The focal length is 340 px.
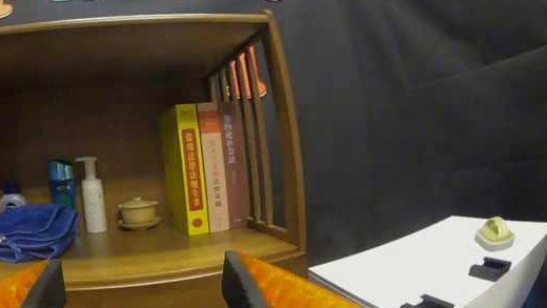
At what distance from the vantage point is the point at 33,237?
0.444 meters

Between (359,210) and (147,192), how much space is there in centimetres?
115.0

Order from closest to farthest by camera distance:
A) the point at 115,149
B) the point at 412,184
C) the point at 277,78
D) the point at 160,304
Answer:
1. the point at 160,304
2. the point at 277,78
3. the point at 115,149
4. the point at 412,184

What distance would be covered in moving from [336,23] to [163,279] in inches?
66.82

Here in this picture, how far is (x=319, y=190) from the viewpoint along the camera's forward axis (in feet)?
5.085

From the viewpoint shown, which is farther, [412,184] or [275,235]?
[412,184]

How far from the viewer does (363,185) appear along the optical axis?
1.661 metres

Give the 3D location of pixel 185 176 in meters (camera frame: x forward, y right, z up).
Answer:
(0.655, -0.169, -0.050)

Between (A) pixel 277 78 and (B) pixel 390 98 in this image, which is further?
(B) pixel 390 98

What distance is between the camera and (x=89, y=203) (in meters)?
0.675

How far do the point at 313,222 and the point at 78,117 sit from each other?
1.136m

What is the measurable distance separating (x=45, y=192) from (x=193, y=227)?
36.7 centimetres

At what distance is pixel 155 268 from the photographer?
1.478 ft

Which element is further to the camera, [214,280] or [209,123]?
[209,123]

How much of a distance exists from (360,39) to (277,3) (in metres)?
0.482

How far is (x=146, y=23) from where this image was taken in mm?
480

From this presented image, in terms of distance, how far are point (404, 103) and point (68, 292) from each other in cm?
153.9

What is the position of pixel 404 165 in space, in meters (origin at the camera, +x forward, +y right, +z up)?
(1.548, 0.629, -0.071)

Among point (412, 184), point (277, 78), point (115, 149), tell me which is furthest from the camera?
point (412, 184)

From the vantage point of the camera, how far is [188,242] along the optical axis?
599mm

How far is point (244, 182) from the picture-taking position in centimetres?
71.1

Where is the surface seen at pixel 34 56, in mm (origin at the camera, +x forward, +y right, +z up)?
(481, -414, 203)

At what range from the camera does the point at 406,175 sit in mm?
1541
